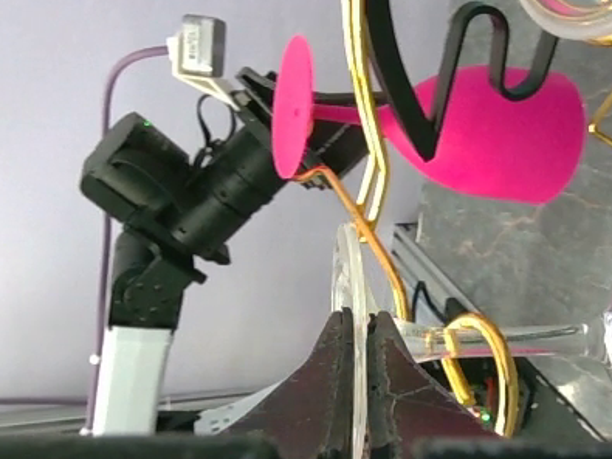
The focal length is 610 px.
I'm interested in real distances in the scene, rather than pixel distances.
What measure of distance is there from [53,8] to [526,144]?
2.017 ft

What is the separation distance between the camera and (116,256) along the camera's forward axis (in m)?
0.506

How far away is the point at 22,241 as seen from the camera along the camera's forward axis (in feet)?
2.685

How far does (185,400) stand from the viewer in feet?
3.125

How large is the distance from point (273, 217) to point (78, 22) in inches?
13.64

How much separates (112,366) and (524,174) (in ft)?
1.238

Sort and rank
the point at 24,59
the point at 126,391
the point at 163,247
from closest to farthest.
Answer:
the point at 163,247, the point at 126,391, the point at 24,59

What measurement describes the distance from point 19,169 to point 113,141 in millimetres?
403

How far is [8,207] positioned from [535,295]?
645mm

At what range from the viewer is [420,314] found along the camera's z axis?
80.2cm

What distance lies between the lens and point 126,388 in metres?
0.541

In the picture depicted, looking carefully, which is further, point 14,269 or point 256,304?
point 256,304

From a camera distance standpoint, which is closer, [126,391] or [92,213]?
[126,391]

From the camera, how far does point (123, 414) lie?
0.553 metres

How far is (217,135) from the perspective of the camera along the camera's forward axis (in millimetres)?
831

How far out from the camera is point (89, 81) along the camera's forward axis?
772mm

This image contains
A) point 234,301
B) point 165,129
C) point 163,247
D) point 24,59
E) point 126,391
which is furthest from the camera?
point 234,301

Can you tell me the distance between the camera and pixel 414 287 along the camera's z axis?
0.862 m

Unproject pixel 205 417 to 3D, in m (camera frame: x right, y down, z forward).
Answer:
(-0.108, 0.205, 0.661)

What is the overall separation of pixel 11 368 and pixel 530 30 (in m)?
0.799

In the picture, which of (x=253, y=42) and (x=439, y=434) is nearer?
(x=439, y=434)

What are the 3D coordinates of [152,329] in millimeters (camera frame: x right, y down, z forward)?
(-128, 85, 522)

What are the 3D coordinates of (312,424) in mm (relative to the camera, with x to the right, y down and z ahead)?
(1, 26, 79)
